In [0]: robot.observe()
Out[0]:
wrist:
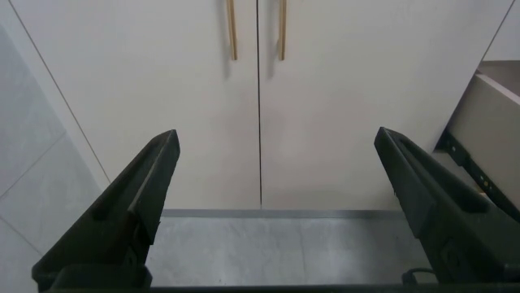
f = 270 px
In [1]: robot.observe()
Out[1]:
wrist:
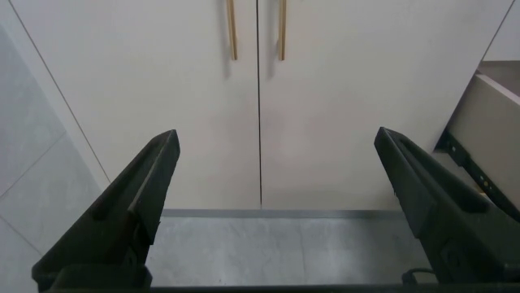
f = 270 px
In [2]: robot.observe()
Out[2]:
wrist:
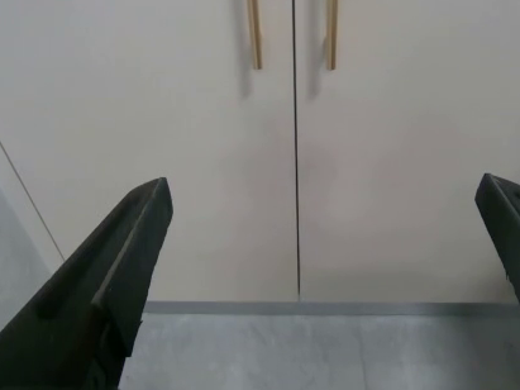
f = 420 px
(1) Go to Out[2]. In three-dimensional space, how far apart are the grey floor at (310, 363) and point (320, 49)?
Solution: They're about 56.4 cm apart.
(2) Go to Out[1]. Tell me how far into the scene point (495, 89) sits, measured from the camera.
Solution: About 45.9 cm from the camera.
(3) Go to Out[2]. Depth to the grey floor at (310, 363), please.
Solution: About 75.0 cm from the camera.
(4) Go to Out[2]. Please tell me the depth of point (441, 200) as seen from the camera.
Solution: 57.6 cm, roughly.
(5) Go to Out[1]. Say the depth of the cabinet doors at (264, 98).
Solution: 51.9 cm.
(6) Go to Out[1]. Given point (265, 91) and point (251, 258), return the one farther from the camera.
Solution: point (251, 258)
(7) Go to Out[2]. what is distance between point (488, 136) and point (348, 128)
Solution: Roughly 18.5 cm in a straight line.
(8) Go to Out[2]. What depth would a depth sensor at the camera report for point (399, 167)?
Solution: It's 54.6 cm away.
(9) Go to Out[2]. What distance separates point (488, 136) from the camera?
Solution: I'd estimate 50.7 cm.
